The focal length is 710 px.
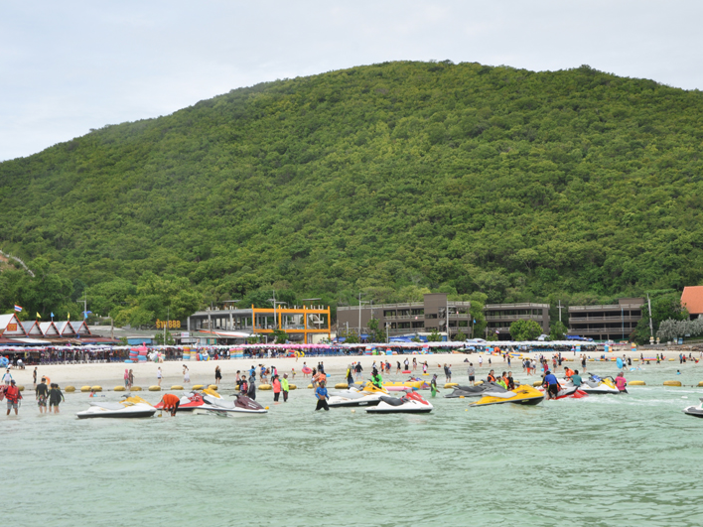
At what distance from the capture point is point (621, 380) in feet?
127

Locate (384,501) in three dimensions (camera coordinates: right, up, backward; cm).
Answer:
(74, -533, -1592)

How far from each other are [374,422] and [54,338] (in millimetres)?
58881

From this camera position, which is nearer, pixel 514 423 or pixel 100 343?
pixel 514 423

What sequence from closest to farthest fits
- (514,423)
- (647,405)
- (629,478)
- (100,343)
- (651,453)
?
(629,478) < (651,453) < (514,423) < (647,405) < (100,343)

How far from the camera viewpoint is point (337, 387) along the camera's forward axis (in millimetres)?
44228

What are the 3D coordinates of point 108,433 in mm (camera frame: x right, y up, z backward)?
(-8807, -6165, -25961)

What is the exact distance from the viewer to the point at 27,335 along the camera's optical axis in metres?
75.1

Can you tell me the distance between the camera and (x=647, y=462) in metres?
20.2

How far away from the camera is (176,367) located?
6196 cm

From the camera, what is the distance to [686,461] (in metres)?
20.3

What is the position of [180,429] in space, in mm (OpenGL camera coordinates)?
(-6454, -6253, -26938)

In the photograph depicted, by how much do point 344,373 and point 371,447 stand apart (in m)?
41.4

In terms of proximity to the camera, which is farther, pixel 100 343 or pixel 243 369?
pixel 100 343

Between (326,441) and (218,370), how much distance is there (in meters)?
25.2

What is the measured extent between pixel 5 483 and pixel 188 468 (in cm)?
447

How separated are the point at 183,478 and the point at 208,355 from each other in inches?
2422

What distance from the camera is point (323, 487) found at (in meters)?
17.2

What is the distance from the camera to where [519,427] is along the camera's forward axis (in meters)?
26.9

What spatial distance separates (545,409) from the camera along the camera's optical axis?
32.6m

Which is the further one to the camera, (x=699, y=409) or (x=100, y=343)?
(x=100, y=343)

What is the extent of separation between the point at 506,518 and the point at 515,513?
0.45 metres

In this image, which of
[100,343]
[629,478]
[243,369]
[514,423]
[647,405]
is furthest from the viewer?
[100,343]
